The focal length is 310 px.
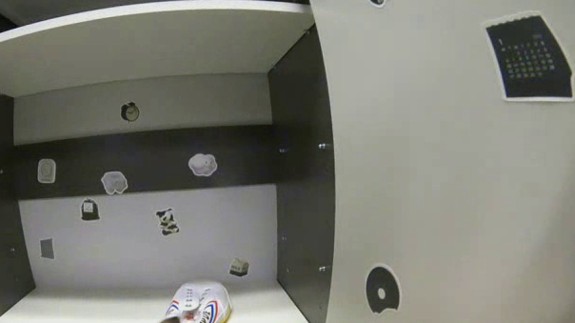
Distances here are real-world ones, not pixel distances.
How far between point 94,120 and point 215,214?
304 millimetres

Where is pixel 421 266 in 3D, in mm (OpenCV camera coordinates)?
(88, 68, 166)

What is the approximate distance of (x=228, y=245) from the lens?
54.9cm

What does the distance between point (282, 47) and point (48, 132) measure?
450mm

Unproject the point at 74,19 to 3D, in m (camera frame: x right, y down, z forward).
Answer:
(-0.205, -0.185, 0.229)

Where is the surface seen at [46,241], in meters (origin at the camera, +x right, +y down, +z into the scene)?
(-0.458, 0.169, 0.425)

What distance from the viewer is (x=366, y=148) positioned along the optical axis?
0.232 m

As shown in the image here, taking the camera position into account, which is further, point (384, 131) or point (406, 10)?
point (384, 131)

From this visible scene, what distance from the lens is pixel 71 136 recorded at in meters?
0.449

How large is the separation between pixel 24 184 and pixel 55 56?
0.313 m

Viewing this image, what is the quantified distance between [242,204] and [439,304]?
0.451 metres

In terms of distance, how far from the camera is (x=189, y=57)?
42.3cm

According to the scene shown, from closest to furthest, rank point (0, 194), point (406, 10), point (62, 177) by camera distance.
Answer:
point (406, 10) < point (0, 194) < point (62, 177)

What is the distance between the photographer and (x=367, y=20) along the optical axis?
7.96 inches

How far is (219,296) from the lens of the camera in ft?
1.379

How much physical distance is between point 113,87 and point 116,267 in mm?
395

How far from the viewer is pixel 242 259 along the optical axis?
55.7 centimetres

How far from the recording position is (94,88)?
46.0 centimetres

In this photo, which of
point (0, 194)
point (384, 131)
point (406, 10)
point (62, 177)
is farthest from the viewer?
point (62, 177)

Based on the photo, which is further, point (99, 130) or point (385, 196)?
point (99, 130)

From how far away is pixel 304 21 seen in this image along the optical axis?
1.082ft

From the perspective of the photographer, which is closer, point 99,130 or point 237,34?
point 237,34

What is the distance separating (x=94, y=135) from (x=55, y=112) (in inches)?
3.92
